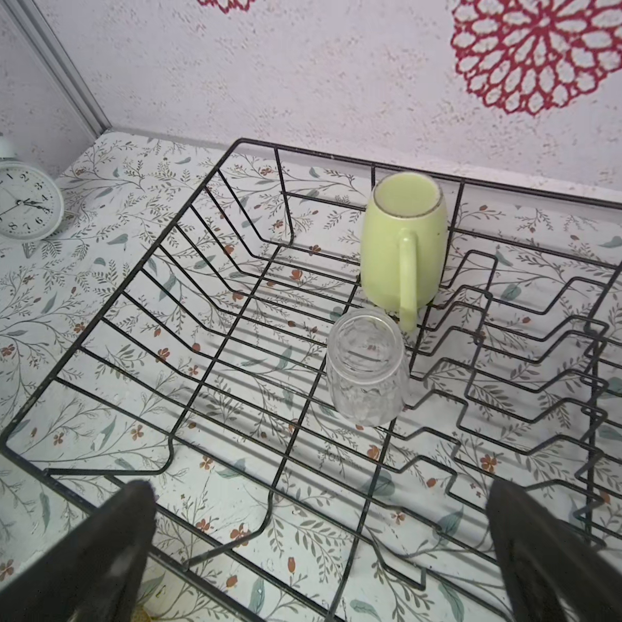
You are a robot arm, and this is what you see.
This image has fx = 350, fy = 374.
1. Is the gripper going to be short of the lime-green mug even after moving 0.1 m in the direction it points? Answer in JSON.
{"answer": true}
2. Compute the distance along the gripper's forward axis from the finger tips to the rack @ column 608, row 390. Answer in m. Answer in JSON.
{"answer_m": 0.188}
3. Is the tool tip left of the rack? Answer in JSON.
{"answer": true}
4. Tell me which way, left or right, the TCP should go for the lime-green mug. Answer in JSON.
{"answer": "right"}
